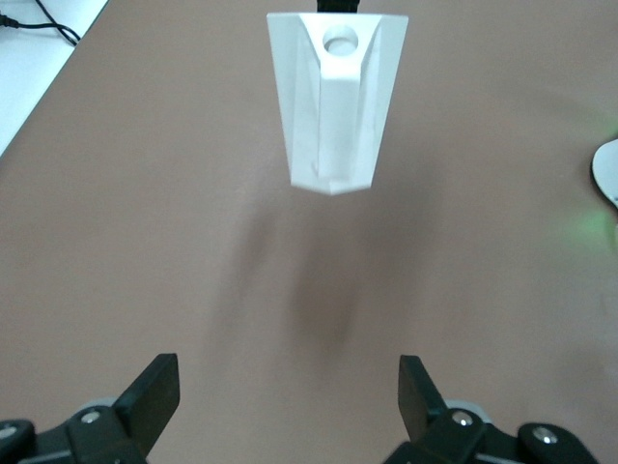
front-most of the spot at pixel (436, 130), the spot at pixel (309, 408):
spot at pixel (309, 408)
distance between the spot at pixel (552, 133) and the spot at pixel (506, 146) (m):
0.102
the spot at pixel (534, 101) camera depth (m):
0.700
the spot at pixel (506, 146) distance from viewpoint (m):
0.660
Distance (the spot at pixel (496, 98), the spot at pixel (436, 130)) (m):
0.149
